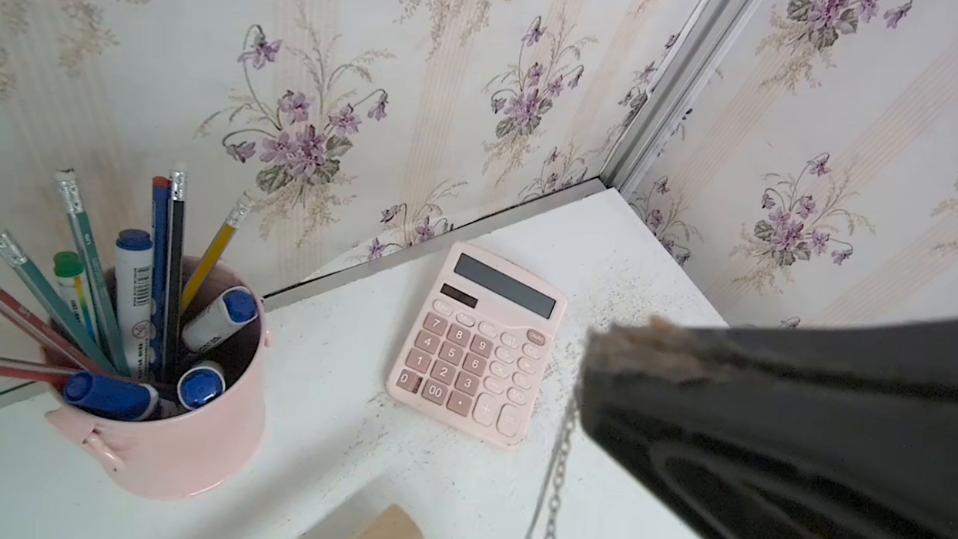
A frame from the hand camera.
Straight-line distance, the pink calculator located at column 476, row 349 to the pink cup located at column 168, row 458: 22.2 centimeters.
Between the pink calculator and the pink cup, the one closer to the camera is the pink cup.
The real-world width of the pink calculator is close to 11.8 centimeters.
